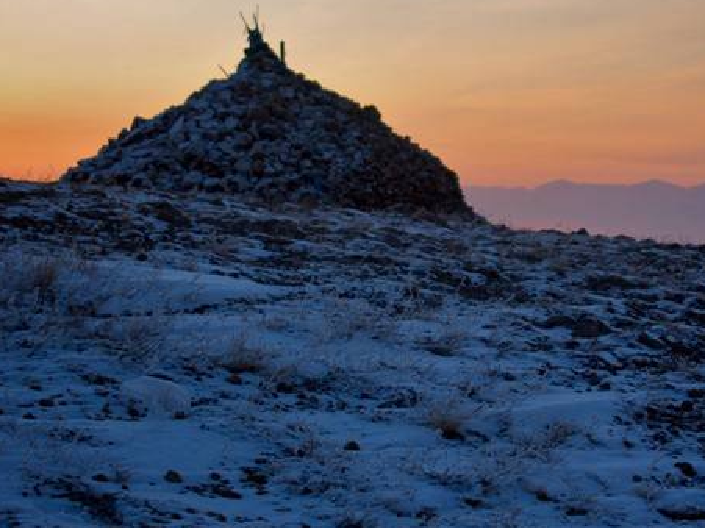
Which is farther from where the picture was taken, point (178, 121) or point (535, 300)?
point (178, 121)

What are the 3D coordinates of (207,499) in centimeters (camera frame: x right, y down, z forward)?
(-60, 99, 357)

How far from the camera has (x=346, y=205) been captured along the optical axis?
1545cm

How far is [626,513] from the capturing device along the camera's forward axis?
378 cm

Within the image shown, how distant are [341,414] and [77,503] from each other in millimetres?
1614

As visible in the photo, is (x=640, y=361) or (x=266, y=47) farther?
(x=266, y=47)

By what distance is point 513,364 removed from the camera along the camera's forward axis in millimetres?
5617

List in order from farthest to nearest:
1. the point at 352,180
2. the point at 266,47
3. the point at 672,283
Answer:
the point at 266,47
the point at 352,180
the point at 672,283

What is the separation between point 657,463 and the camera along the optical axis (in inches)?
169

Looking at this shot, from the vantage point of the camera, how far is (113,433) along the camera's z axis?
12.9 ft

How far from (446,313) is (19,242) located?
11.3 feet

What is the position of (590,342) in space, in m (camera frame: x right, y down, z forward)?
(1.88, 0.63, 6.35)

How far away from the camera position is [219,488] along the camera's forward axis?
12.1 ft

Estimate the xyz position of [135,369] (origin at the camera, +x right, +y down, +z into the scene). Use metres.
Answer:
(-1.19, 0.58, 4.72)

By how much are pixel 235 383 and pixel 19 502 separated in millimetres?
1655

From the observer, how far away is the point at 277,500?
3631mm

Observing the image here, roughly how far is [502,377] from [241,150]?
12.0m

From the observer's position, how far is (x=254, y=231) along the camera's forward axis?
916 centimetres

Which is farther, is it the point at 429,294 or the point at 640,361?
the point at 429,294

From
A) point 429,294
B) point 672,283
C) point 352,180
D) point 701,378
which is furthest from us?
point 352,180

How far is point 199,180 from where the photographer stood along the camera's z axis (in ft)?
51.7

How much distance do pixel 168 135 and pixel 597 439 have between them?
14510mm

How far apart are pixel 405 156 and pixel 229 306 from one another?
487 inches
